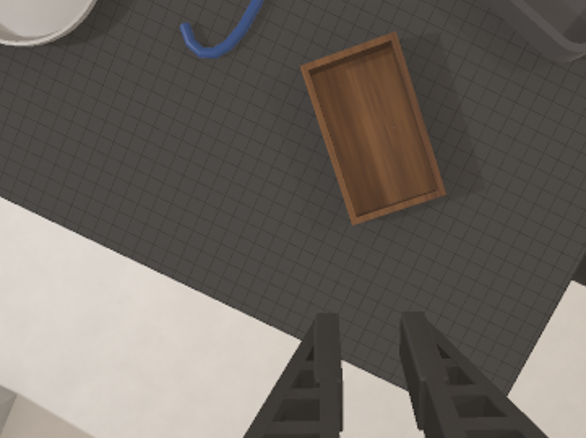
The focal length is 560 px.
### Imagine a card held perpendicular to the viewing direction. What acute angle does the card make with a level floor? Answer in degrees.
7

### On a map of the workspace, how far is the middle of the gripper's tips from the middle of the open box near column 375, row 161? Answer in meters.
0.066

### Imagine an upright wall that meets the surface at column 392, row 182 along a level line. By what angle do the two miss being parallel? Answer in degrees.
90

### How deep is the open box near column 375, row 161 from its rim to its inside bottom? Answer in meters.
0.018

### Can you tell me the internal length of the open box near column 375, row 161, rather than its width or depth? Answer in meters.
0.091

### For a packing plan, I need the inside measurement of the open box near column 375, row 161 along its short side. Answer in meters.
0.051

